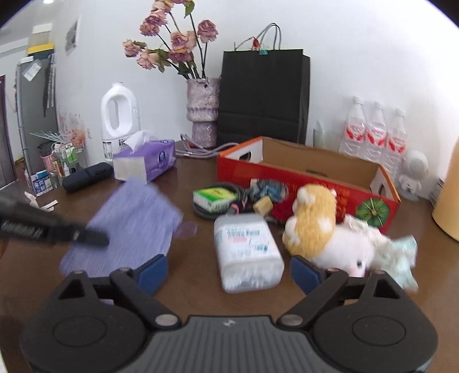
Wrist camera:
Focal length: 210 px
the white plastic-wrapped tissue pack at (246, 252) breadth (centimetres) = 6
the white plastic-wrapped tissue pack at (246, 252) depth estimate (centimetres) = 20
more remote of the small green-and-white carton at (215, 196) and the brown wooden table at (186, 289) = small green-and-white carton
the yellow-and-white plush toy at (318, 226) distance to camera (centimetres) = 22
